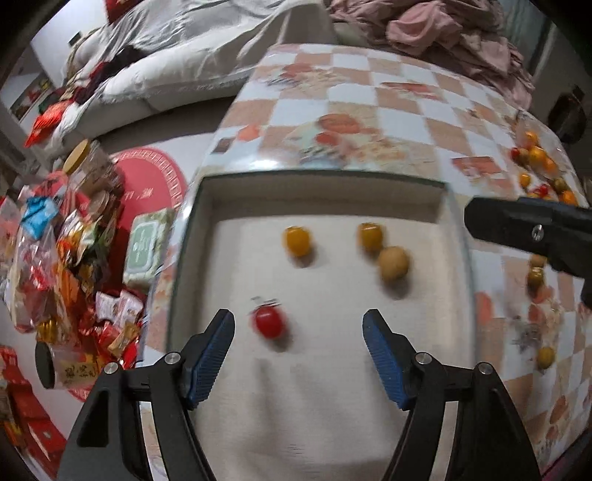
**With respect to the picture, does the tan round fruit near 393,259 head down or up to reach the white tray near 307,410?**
down

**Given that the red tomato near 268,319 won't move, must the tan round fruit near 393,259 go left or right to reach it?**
left

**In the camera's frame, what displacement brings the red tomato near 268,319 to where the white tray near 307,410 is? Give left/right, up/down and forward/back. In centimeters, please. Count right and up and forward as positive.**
[+2.5, -6.7, -0.8]

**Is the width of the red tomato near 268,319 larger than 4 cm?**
nope

